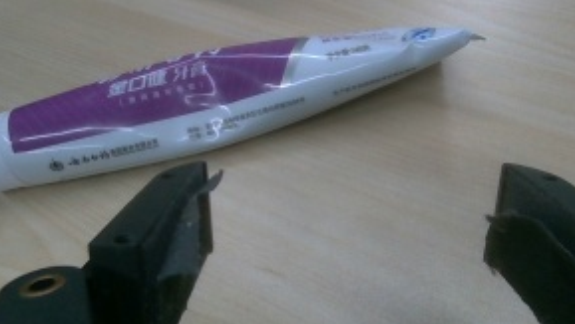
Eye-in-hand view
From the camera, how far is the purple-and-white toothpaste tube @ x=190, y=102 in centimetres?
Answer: 16.2
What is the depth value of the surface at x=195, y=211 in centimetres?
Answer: 9.0
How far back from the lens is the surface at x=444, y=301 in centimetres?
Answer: 13.2
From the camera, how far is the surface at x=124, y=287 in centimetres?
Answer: 6.7
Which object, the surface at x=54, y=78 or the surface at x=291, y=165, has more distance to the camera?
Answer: surface at x=54, y=78
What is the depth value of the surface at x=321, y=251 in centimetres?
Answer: 14.7
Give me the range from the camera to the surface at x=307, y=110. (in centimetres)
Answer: 16.5
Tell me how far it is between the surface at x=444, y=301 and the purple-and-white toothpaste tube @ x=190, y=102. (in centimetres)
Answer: 11.1
